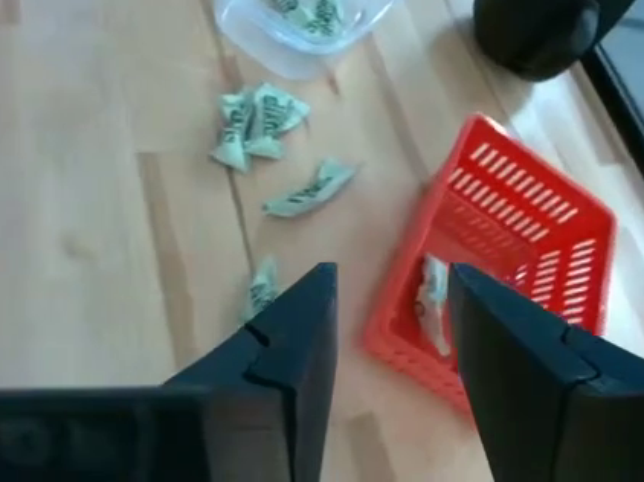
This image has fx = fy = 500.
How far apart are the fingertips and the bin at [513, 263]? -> roughly 23.7 cm
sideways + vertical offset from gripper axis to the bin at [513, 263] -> 9.1 cm to the right, 9.5 cm down
